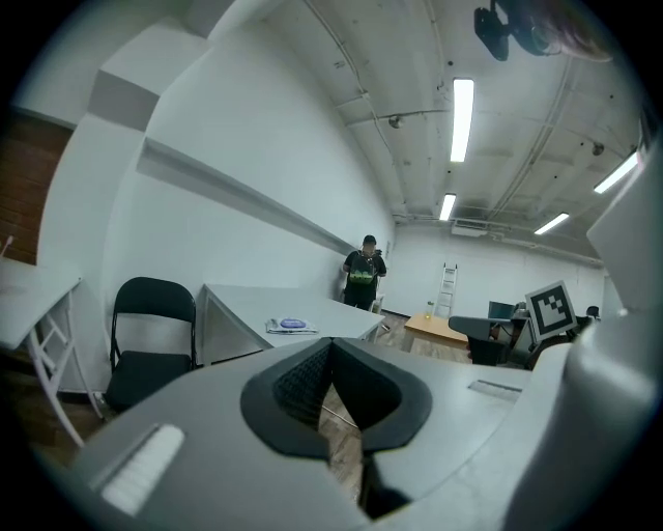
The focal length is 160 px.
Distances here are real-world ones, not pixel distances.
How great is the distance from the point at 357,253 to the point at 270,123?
1842 millimetres

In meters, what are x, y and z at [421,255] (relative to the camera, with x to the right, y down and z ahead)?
(2.752, -0.182, 4.349)

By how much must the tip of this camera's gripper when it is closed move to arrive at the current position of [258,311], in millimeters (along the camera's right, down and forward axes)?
(-365, 196, 608)

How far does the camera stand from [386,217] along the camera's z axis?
3804mm

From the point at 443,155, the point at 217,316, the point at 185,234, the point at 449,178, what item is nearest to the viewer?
the point at 185,234

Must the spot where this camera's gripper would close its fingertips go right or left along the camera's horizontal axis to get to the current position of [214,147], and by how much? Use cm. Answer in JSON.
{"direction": "left", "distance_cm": 68.9}

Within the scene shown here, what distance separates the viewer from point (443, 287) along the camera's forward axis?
12.624 feet

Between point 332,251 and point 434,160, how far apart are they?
8.029 feet

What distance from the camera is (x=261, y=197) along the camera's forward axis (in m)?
1.09

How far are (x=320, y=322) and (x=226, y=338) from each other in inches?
34.84

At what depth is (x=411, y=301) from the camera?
4.21 metres

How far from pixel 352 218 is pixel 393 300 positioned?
10.790 ft

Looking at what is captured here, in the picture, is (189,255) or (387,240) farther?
(387,240)

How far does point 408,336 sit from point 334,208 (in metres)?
1.52

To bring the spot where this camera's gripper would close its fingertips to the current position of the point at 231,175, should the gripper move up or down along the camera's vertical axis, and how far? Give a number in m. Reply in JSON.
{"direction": "up", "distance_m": 0.589}

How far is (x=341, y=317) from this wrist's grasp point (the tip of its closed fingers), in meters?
0.89

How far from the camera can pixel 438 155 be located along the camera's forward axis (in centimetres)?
201.8

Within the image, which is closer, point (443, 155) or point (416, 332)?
point (416, 332)

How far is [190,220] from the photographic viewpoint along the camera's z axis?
0.76 meters

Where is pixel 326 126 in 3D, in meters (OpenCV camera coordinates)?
(-0.039, -1.525, 1.431)

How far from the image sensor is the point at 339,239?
6.715ft

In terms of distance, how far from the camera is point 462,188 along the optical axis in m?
2.57

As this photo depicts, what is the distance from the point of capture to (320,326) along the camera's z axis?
72.8cm

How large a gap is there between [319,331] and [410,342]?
788 mm

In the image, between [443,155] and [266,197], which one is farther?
[443,155]

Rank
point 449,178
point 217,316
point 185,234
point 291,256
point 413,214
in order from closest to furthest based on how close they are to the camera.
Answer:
point 185,234 → point 217,316 → point 291,256 → point 449,178 → point 413,214

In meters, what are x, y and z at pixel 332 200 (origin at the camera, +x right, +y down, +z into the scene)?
(0.019, -0.709, 1.745)
